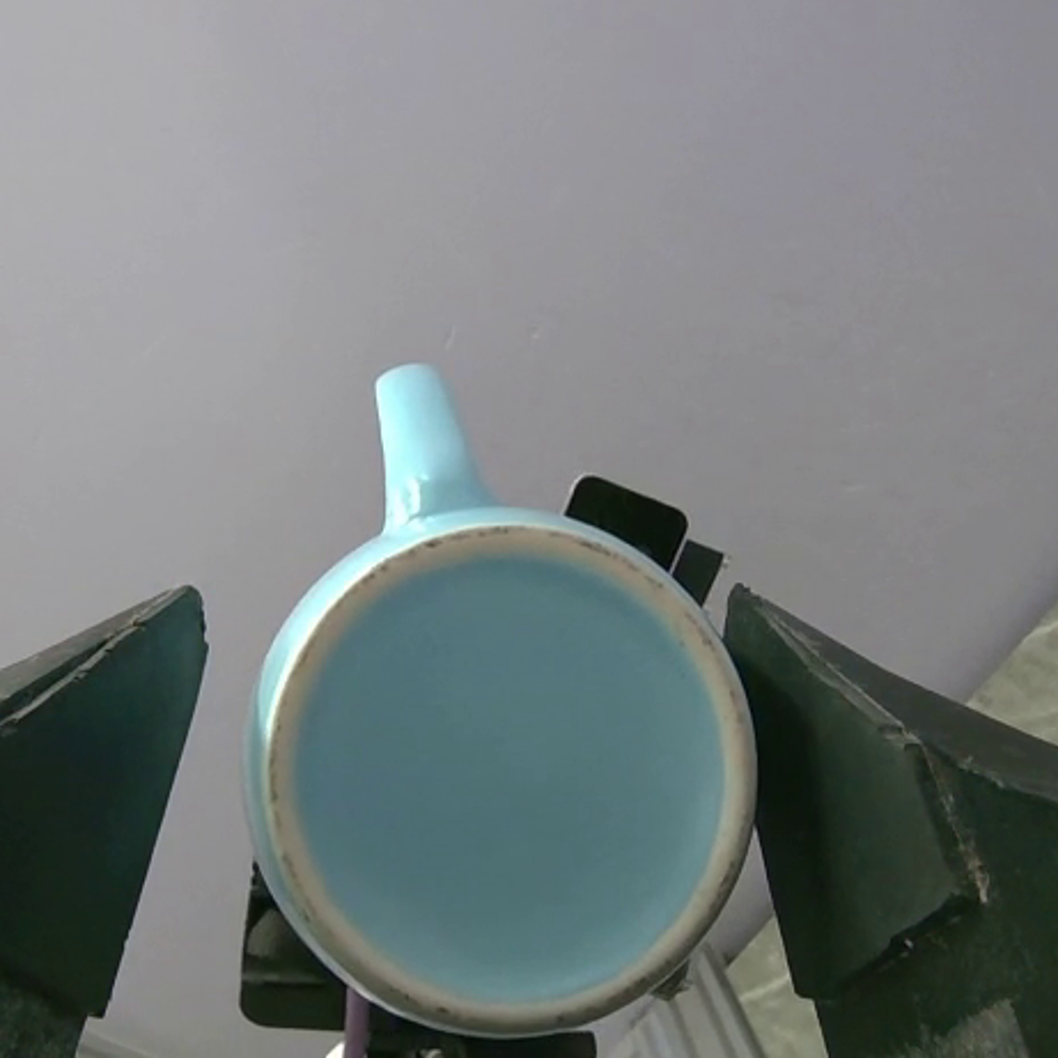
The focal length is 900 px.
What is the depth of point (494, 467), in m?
0.571
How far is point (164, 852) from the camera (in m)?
0.624
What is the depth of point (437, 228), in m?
0.525
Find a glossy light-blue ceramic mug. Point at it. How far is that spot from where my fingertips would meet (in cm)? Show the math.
Where the fingertips would meet: at (458, 615), depth ≈ 14.9 cm
Glossy light-blue ceramic mug: at (508, 795), depth ≈ 10.4 cm
Forward = object depth - fingertip depth = 10.4 - 14.9 = -4.5 cm
Right of the fingertips ≈ 0.7 cm
Down from the fingertips ≈ 1.5 cm
Distance = √(forward² + right² + down²) = √((-4.5)² + 0.7² + 1.5²) = 4.8 cm
